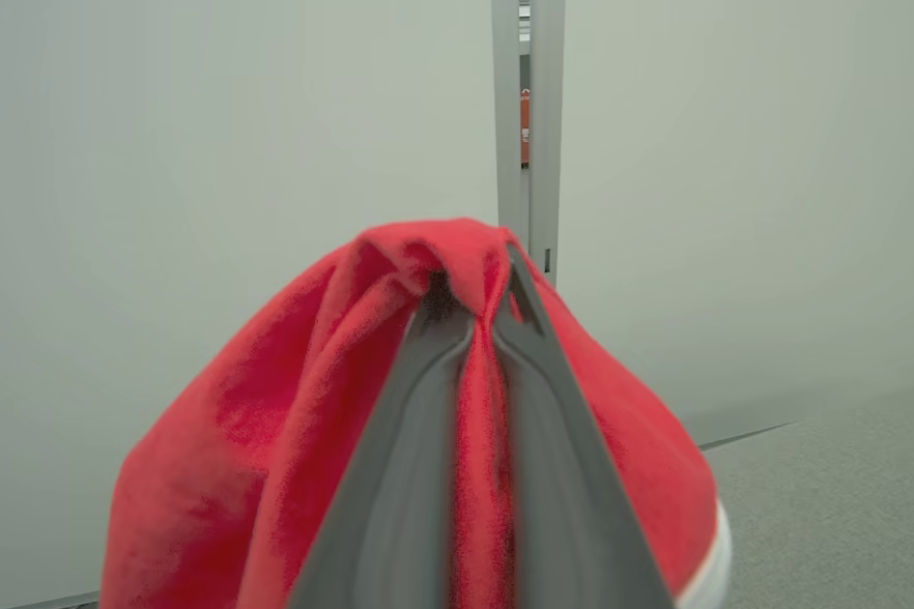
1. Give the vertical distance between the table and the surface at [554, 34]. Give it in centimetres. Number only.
41.4
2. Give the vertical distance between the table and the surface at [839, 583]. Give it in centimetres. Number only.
0.0
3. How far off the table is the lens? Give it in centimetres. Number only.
38.3
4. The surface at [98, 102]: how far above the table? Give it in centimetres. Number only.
36.0
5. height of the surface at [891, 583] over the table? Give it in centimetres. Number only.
0.0
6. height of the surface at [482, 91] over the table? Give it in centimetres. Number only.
35.6
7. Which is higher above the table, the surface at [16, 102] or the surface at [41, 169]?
surface at [16, 102]
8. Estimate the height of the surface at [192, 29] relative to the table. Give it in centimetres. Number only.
42.3
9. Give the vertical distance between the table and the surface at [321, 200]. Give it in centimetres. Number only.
24.4
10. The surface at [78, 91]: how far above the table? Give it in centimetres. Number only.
37.0
